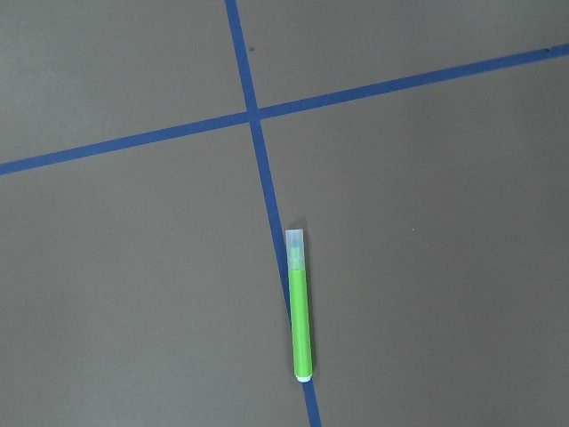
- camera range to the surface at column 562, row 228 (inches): 14.5
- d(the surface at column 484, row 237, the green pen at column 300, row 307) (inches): 7.0
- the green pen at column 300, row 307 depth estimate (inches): 14.4
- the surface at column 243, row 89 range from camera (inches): 14.9
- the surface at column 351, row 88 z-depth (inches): 14.8
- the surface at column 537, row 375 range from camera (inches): 14.6
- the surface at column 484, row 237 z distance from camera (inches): 14.6
